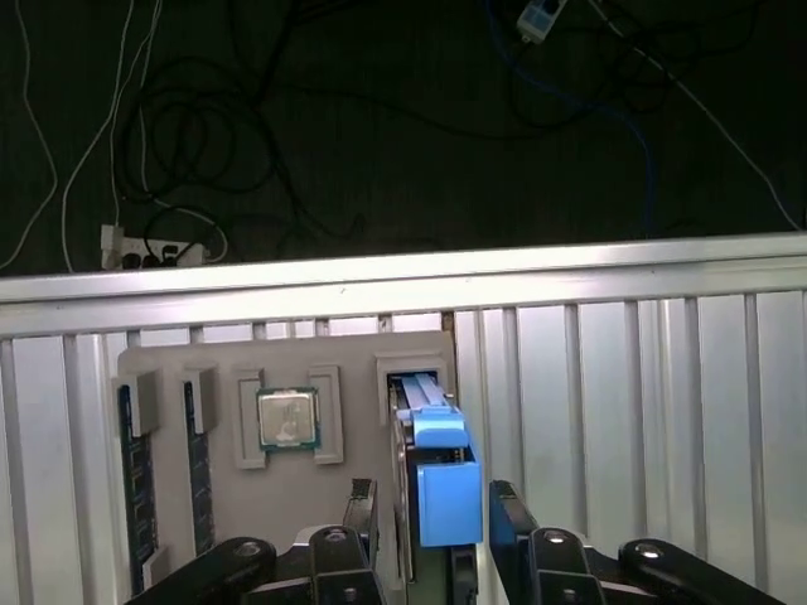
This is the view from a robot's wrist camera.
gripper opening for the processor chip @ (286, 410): 3.4 centimeters.
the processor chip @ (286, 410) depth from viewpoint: 29.6 centimeters.
